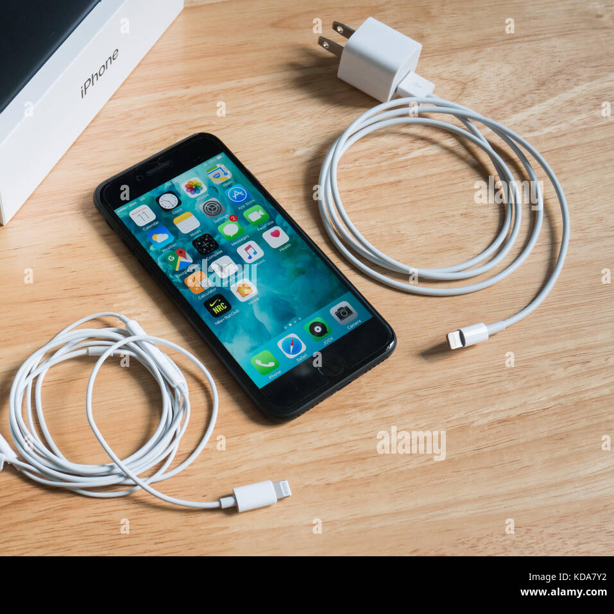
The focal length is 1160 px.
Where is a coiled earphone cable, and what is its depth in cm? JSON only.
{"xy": [150, 452], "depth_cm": 50.0}
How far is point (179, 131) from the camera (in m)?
0.579
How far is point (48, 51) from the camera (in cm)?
53.3
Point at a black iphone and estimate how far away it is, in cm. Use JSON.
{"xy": [244, 276], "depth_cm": 53.4}
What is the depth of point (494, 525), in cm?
50.0
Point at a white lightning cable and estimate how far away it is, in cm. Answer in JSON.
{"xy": [398, 77], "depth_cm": 58.6}
